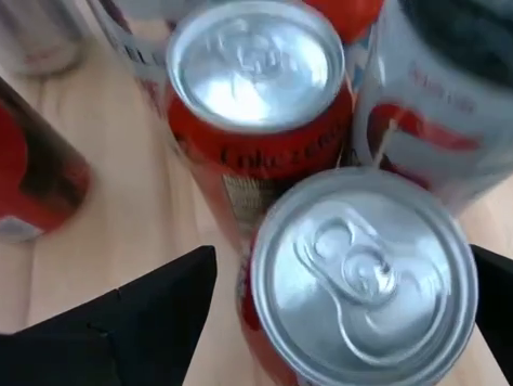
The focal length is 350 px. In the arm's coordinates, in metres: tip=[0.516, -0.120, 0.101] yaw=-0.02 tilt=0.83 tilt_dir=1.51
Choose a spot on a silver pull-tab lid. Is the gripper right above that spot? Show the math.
Silver pull-tab lid: pixel (364, 275)
Going straight down, the gripper lands at: (341, 258)
Error right in the picture ≈ 0.002 m
Error up in the picture ≈ -0.012 m
Picture right, in the arm's axes = (cos(yaw), sin(yaw)) = (cos(-0.02), sin(-0.02)) = (1.000, -0.020)
Picture up, in the arm's axes = (-sin(yaw), cos(yaw)) = (0.020, 1.000)
Move = error right × picture right + error up × picture up = 0.002 × (1.000, -0.020) + (-0.012) × (0.020, 1.000) = (0.002, -0.012) m
Target = tip + move = (0.516, -0.120) + (0.002, -0.012) = (0.518, -0.132) m
Length of the move = √(0.002² + (-0.012)²) = 0.012 m
Lined up (within 0.02 m)? 0.012 < 0.02, so yes
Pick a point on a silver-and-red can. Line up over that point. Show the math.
Silver-and-red can: pixel (473, 98)
Going straight down, the gripper lands at: (341, 258)
Error right in the picture ≈ 0.023 m
Error up in the picture ≈ 0.020 m
Picture right, in the arm's axes = (cos(yaw), sin(yaw)) = (cos(-0.02), sin(-0.02)) = (1.000, -0.020)
Picture up, in the arm's axes = (-sin(yaw), cos(yaw)) = (0.020, 1.000)
Move = error right × picture right + error up × picture up = 0.023 × (1.000, -0.020) + 0.020 × (0.020, 1.000) = (0.023, 0.020) m
Target = tip + move = (0.516, -0.120) + (0.023, 0.020) = (0.539, -0.100) m
Length of the move = √(0.023² + 0.020²) = 0.030 m
Lined up before the move (within 0.02 m)? 0.030 ≥ 0.02, so no
